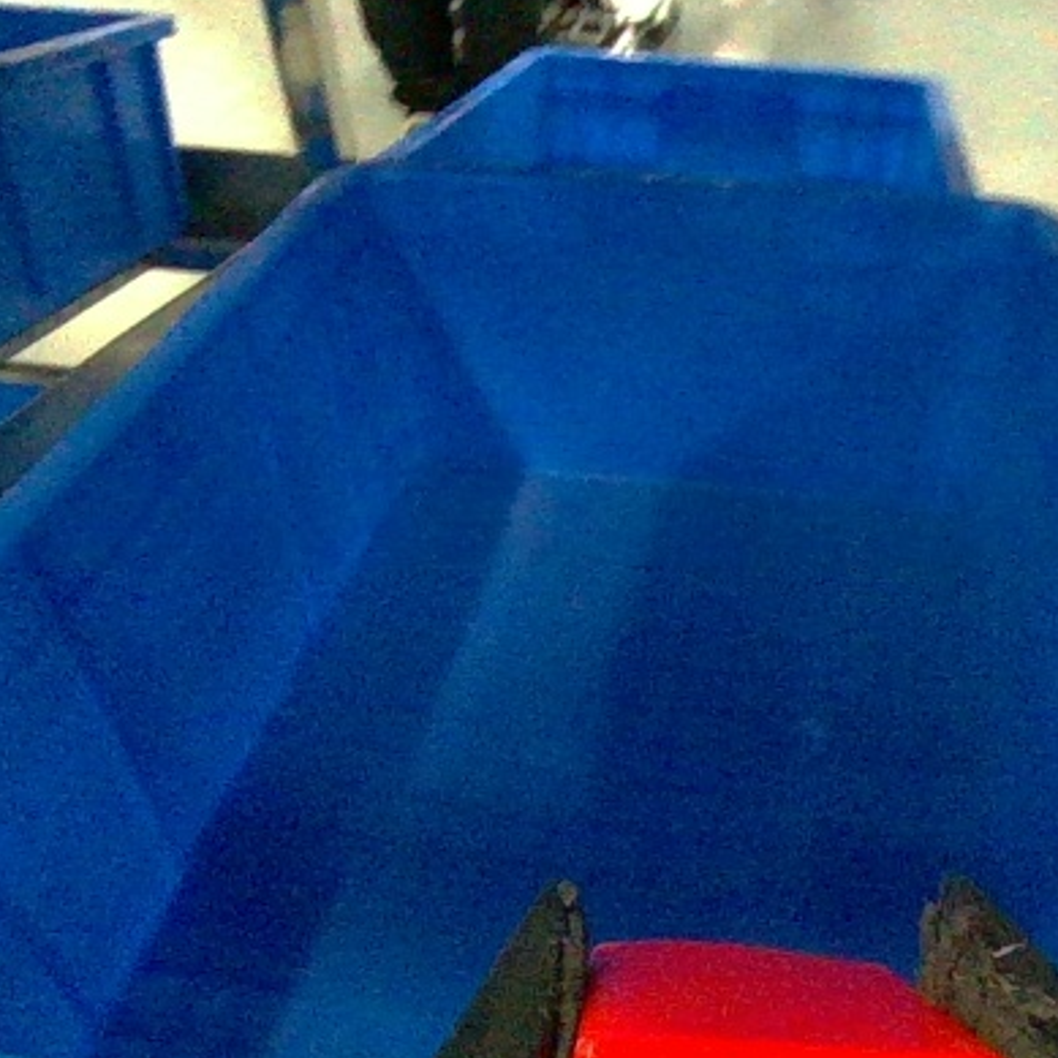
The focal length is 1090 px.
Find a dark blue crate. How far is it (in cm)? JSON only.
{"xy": [569, 107], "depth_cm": 88.2}
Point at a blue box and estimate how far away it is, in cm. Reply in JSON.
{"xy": [716, 569], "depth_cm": 54.8}
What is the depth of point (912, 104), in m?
0.83
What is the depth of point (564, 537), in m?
0.57
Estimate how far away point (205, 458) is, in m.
0.39
